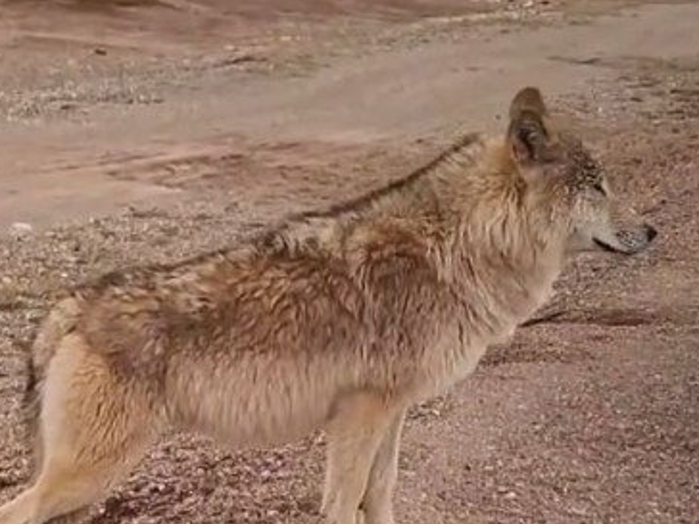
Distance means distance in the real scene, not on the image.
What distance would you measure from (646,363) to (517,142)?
233 cm

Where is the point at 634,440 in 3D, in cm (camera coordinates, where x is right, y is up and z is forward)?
(112, -71, 701)

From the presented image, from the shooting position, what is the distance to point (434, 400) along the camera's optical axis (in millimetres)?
7709

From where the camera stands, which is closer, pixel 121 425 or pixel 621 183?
pixel 121 425

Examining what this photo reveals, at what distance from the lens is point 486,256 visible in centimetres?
611

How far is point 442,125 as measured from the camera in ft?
65.0

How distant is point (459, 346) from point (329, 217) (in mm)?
633

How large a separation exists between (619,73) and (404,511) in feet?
67.0

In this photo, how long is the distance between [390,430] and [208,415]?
670 mm

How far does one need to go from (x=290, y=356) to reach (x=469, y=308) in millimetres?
740

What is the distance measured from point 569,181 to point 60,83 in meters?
17.1

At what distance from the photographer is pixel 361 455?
5681 millimetres

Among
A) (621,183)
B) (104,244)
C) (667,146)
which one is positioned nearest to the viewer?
(104,244)

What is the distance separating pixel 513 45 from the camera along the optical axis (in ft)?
96.8

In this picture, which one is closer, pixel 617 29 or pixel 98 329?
pixel 98 329

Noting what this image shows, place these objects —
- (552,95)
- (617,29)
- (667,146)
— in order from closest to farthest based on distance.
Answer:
(667,146)
(552,95)
(617,29)

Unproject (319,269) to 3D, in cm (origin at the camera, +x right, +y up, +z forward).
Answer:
(-10, -3, 580)

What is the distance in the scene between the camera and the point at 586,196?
6.41 meters

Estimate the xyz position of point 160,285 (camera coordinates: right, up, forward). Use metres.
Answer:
(-0.60, -0.07, 5.58)

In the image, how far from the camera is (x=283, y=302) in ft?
18.6

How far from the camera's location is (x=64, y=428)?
5323 mm

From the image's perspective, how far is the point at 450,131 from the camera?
19.3 m

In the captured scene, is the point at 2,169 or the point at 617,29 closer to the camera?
the point at 2,169
